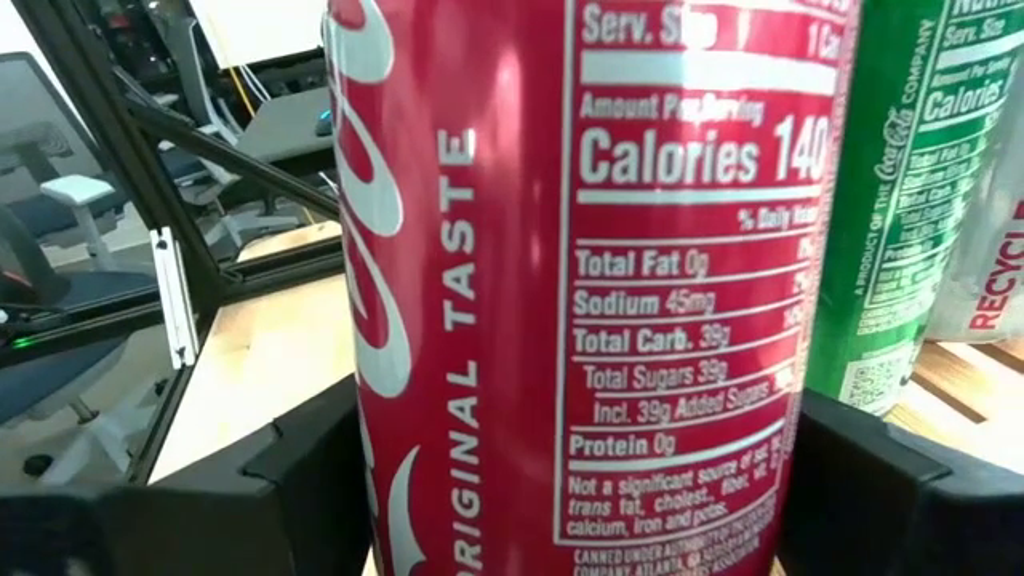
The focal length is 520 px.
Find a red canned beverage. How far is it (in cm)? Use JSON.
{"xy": [576, 288], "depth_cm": 5.4}
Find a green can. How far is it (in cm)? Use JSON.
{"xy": [903, 191], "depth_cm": 10.5}
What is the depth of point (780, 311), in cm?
6.0
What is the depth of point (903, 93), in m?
0.095
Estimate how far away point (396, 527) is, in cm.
6.9
